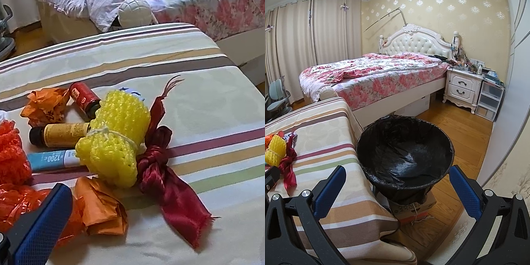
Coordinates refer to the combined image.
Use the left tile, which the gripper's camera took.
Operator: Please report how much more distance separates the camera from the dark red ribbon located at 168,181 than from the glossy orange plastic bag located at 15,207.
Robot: Approximately 3.0 centimeters.
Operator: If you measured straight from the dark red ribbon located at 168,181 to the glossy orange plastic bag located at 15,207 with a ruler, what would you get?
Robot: Approximately 11.8 centimeters.
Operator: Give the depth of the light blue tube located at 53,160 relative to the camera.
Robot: Approximately 22.2 centimeters.
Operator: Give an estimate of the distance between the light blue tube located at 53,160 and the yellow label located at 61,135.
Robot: Approximately 2.5 centimeters.
